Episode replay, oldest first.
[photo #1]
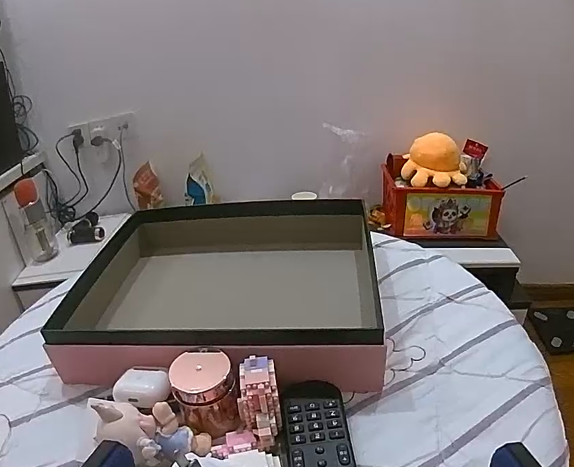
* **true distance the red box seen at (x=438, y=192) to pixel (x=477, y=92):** 0.40m.
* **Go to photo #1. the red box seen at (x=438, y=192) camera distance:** 1.12m.
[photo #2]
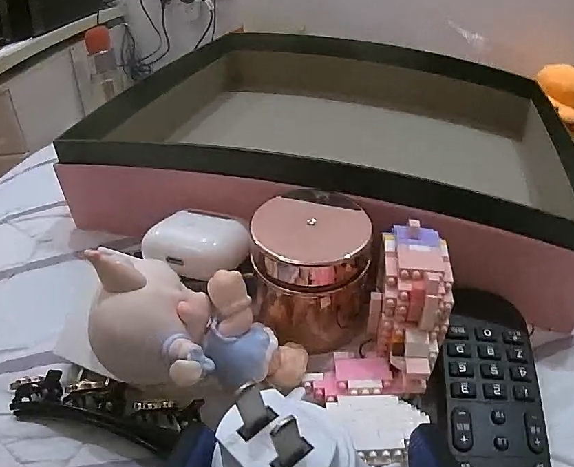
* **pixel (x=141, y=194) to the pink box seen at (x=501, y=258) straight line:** 0.18m.
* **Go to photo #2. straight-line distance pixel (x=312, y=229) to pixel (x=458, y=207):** 0.06m.
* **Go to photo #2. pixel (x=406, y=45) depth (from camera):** 1.08m.
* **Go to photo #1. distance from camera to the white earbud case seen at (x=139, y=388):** 0.28m.
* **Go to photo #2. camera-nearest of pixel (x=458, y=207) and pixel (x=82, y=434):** Pixel (x=82, y=434).
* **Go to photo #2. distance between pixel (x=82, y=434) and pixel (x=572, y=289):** 0.22m.
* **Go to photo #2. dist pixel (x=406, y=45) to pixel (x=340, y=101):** 0.86m.
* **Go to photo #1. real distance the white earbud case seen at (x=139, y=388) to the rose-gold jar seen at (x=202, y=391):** 0.06m.
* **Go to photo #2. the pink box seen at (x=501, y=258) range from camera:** 0.17m.
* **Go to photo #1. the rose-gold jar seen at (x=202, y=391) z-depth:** 0.26m.
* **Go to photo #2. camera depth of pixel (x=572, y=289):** 0.16m.
